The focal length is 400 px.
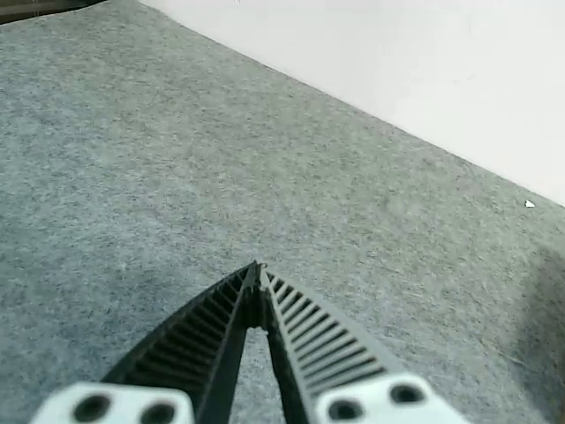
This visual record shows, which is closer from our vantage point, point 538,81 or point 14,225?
point 14,225

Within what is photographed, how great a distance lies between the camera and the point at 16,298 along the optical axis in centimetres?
20.1

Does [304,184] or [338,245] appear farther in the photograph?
[304,184]

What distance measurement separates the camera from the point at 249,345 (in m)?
0.214

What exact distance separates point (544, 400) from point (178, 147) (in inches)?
11.89

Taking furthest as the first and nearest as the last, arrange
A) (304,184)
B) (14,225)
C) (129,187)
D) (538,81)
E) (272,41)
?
(272,41) → (538,81) → (304,184) → (129,187) → (14,225)

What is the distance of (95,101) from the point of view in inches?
13.32

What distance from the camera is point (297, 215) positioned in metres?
0.298

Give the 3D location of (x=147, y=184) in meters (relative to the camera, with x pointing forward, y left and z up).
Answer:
(0.282, 0.095, 0.020)

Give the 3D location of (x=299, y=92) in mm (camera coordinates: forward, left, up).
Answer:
(452, -20, 136)

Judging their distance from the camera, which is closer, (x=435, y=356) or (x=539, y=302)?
(x=435, y=356)

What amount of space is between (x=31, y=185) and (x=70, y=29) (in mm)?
247

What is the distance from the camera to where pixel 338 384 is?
0.081 m

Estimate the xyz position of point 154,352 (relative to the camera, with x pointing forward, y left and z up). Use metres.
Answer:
(0.091, 0.029, -0.032)

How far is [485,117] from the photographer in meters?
0.404

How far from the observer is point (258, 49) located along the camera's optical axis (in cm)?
48.5

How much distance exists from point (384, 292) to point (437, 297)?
4.0 cm

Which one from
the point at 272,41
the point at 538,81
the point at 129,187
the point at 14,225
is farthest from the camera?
the point at 272,41

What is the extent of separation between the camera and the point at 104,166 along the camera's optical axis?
0.284m

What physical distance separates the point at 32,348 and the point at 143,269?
0.065 m

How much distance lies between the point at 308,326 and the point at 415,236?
0.777ft

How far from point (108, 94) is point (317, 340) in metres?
0.330

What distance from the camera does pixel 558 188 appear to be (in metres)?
0.405
